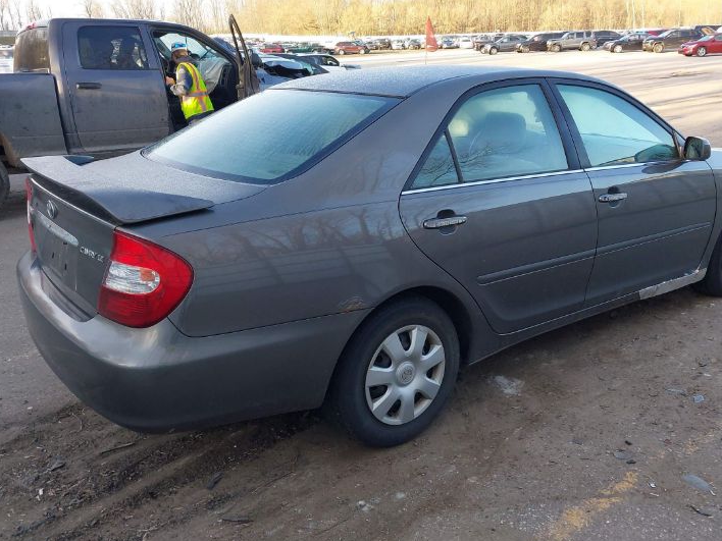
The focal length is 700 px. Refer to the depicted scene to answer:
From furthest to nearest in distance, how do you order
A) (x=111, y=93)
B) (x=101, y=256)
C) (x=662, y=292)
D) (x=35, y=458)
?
1. (x=111, y=93)
2. (x=662, y=292)
3. (x=35, y=458)
4. (x=101, y=256)

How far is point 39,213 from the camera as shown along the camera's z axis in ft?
10.7

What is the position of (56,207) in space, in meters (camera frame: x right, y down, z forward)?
(-1.30, -0.27, 3.02)

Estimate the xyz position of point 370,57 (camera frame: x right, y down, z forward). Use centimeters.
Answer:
(78, -1717, 5594)

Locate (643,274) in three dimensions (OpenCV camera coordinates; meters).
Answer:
(1.68, 0.02, 4.10)

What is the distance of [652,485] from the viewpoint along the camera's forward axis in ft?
9.33

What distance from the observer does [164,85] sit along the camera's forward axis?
7.83m

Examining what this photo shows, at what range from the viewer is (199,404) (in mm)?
2614

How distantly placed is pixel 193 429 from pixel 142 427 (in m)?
0.19

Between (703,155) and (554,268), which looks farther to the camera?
(703,155)

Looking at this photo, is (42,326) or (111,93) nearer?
(42,326)

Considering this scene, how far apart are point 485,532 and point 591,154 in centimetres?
216

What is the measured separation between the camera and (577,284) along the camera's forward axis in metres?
3.71

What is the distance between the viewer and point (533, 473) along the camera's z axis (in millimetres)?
2949

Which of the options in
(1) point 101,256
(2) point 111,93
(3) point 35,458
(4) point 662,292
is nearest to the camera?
(1) point 101,256

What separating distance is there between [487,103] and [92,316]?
2.09 metres

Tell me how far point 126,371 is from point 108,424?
1038 mm

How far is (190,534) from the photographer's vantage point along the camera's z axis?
8.64 feet

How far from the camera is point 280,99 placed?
3.75 meters

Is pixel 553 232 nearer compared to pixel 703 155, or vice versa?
pixel 553 232

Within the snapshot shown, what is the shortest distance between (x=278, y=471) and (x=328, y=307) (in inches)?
31.5

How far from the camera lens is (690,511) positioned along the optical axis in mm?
2683

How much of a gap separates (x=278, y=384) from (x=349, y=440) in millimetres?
640
